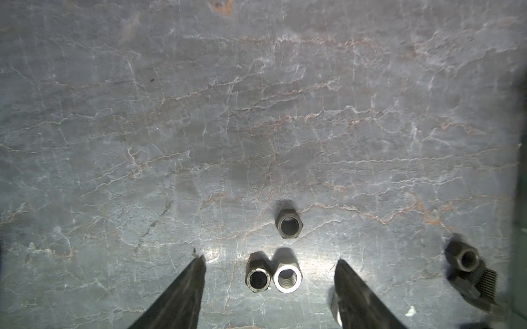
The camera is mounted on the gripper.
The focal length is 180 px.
- the silver nut located at (287, 277) offset left or right of the fingertips: right 2 centimetres
- alignment offset from the tool axis to the black nut located at (258, 277): left 1 centimetre and down 6 centimetres
- approach-axis distance from the fingertips to the black nut located at (258, 277): 4 centimetres
- the silver nut located at (287, 277) approach depth from the jaw tips: 4 centimetres
- Own-frame vertical TCP shift toward the silver nut located at (287, 277): down
